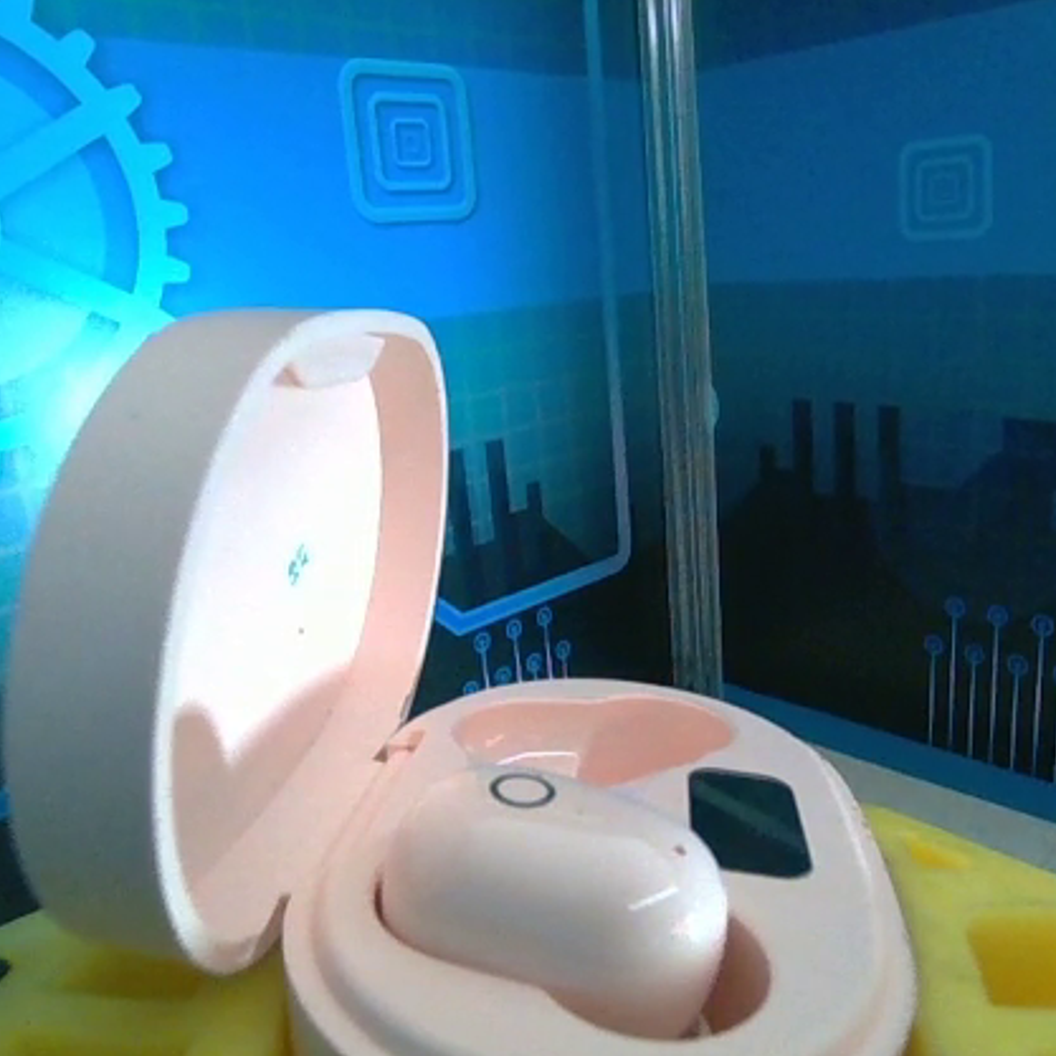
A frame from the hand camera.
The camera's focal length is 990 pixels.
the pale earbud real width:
1.3 cm
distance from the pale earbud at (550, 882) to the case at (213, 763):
2.4 cm
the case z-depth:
6.5 cm
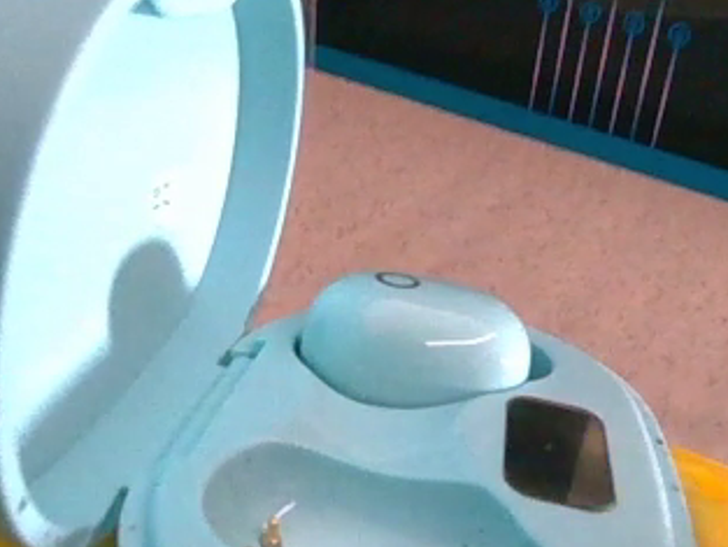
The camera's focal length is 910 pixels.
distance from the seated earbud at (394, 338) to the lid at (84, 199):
2.6 cm
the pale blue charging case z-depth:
5.9 cm
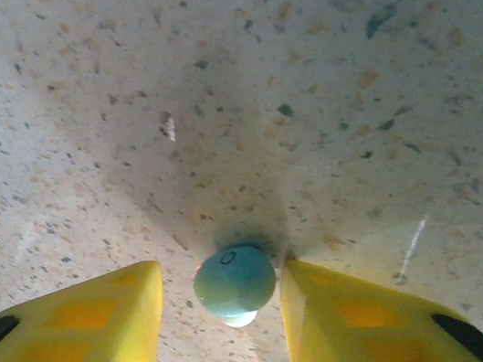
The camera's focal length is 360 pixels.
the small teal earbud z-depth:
8.4 cm
